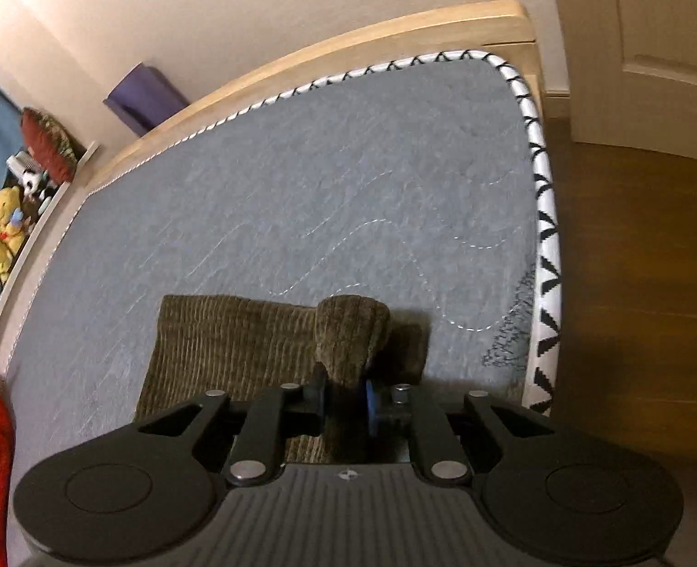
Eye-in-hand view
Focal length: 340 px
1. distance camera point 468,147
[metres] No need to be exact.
Roughly 0.24 m.
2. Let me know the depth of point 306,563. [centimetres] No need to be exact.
Roughly 4 cm.
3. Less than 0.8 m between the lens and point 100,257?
Yes.
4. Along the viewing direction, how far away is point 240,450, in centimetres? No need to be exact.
Roughly 6 cm.
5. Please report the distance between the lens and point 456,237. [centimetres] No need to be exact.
Roughly 21 cm.
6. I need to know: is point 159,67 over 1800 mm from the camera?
No.
